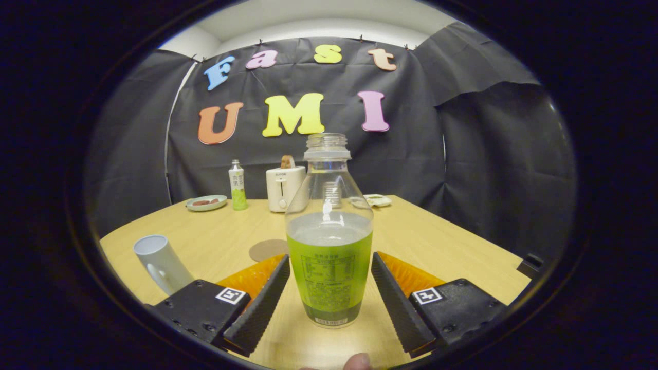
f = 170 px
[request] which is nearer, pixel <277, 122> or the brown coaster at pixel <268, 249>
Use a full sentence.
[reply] Comparing how far pixel <277, 122> and the brown coaster at pixel <268, 249> are from the camera, the nearer is the brown coaster at pixel <268, 249>.
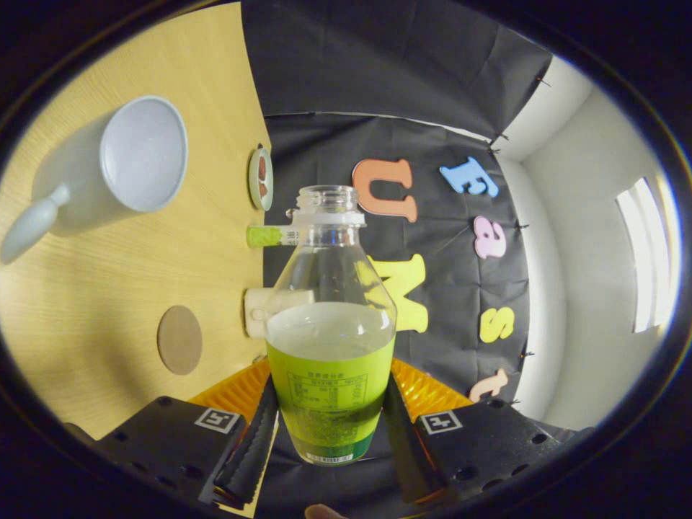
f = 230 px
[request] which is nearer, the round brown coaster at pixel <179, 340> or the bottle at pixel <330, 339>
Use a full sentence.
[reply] Comparing how far the round brown coaster at pixel <179, 340> and the bottle at pixel <330, 339> are from the camera, the nearer is the bottle.
